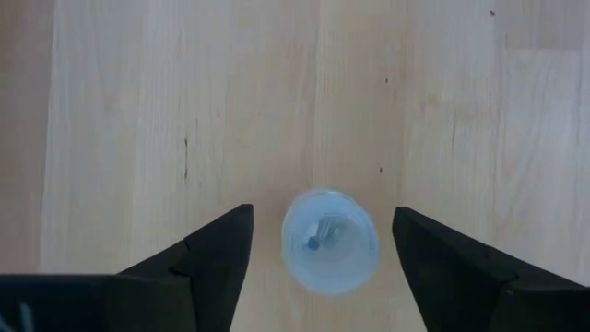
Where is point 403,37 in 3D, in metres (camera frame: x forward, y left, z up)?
(0.158, -0.056, 0.070)

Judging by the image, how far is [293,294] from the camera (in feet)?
0.513

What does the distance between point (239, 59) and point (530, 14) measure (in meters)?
0.159

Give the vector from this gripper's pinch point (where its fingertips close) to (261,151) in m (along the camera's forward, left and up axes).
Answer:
(0.048, 0.029, 0.028)

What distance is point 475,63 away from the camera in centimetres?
15.8

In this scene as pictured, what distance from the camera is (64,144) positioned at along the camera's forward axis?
156 millimetres

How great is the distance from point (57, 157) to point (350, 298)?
17.2cm

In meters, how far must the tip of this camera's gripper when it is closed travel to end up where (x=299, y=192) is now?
0.049

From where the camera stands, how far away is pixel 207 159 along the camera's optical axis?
15.7cm

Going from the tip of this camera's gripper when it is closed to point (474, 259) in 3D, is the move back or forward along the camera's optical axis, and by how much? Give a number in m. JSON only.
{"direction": "back", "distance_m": 0.044}

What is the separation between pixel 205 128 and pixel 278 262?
80 millimetres

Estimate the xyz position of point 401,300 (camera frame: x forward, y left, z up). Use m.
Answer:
(0.157, -0.055, -0.069)

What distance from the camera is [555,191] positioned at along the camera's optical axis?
0.158 meters

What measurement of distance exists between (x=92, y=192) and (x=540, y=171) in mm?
239

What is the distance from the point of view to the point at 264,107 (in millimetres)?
157

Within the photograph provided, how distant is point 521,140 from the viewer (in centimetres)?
15.8

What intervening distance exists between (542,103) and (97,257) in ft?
0.824

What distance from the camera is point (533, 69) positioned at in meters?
0.159

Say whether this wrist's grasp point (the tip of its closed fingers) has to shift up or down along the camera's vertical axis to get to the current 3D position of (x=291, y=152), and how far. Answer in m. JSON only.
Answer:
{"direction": "up", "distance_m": 0.028}

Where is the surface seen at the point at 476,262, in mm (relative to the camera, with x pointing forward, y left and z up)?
(64, -39, -20)

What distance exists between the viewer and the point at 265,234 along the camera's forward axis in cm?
15.6

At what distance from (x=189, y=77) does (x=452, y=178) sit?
0.489 feet
